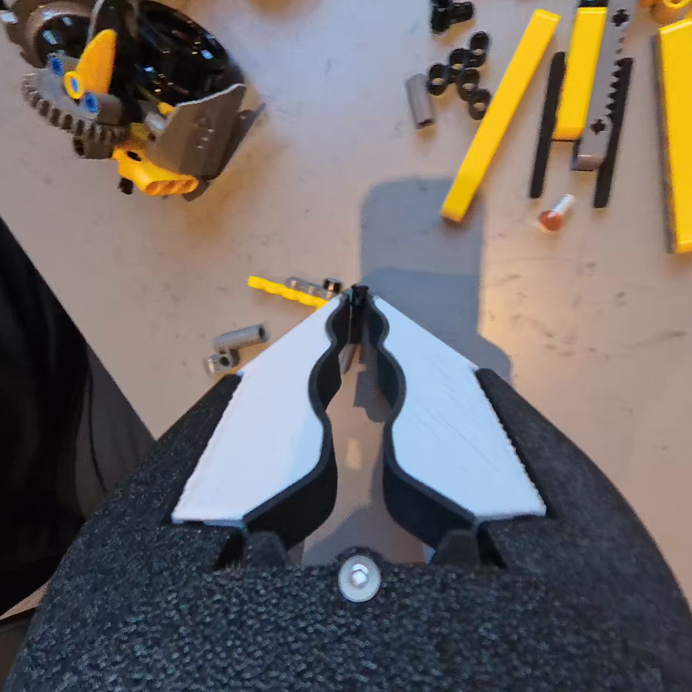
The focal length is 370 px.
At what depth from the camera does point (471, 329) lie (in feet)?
0.486

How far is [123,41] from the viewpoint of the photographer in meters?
0.122

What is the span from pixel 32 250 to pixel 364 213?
16.9 centimetres

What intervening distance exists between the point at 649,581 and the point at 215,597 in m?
0.062

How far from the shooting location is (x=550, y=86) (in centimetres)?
12.5

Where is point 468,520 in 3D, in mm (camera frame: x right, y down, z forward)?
(21, 29, 63)

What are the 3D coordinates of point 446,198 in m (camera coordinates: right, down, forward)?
(0.038, -0.055, 0.136)

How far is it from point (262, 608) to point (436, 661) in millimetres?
22

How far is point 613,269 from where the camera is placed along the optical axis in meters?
0.132

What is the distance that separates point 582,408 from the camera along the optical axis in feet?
0.468

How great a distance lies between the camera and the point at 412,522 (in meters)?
0.074

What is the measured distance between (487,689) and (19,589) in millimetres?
515

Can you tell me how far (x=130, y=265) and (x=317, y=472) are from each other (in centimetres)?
15.9

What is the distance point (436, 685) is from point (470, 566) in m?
0.017

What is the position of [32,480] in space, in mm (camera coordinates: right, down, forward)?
(-240, 103, 304)

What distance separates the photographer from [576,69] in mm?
118

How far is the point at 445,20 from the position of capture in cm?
12.7

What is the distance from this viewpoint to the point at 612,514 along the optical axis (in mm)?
62
